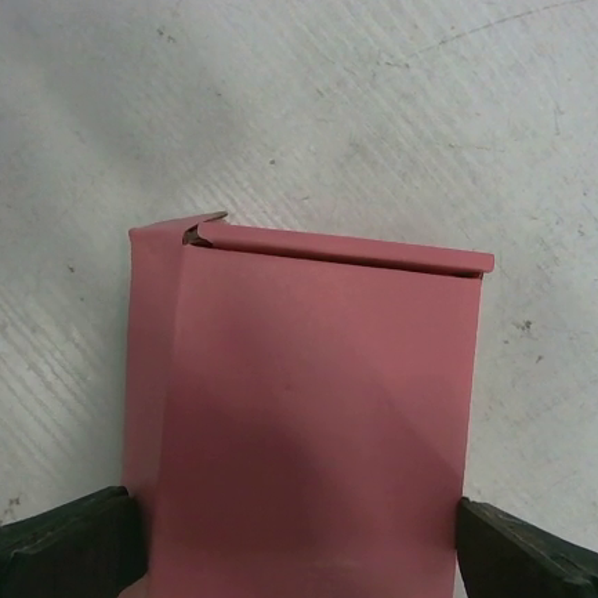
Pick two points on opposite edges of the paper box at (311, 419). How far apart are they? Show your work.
Physical size: about 9.7 cm
Edge pixels: (127, 413), (468, 425)
Apparent size = sqrt((468 - 127)^2 + (425 - 413)^2) = 341 px
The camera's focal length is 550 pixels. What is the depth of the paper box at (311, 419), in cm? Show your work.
Distance = focal length * physical size / apparent size = 550 * 9.7 / 341 = 15.6 cm
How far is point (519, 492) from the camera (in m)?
0.17
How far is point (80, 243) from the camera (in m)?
0.15
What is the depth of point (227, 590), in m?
0.14
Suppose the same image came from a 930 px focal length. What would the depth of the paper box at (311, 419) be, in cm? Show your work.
Distance = focal length * physical size / apparent size = 930 * 9.7 / 341 = 26.5 cm
